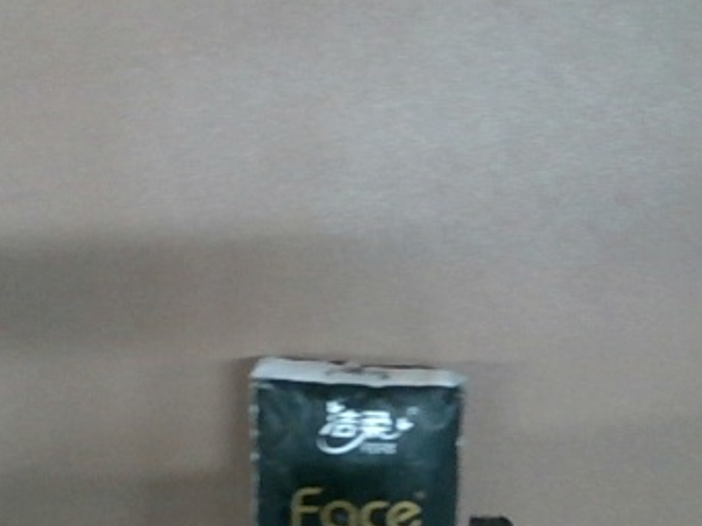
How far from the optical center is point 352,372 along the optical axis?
0.21 metres

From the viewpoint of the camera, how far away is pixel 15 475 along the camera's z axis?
0.698 feet

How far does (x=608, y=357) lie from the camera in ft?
0.74

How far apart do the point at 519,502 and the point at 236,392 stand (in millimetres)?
84

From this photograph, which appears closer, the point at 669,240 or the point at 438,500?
the point at 438,500

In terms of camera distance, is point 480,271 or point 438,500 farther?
point 480,271

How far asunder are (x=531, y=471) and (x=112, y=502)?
0.12 metres

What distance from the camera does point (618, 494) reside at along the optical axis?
229 millimetres

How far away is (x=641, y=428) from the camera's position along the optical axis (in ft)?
0.75

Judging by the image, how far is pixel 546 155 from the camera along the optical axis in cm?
21.9

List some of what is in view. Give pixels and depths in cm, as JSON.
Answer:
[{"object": "black packet", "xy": [356, 512], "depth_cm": 19.8}]

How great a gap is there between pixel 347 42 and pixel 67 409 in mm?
125

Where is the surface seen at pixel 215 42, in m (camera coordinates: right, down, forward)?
(-0.036, -0.059, 0.208)

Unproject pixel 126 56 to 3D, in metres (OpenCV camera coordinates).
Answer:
(-0.059, -0.055, 0.206)

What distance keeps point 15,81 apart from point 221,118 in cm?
5.6

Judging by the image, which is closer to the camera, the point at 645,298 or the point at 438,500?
the point at 438,500

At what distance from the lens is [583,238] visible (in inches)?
8.72

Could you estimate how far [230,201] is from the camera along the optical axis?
0.21 meters
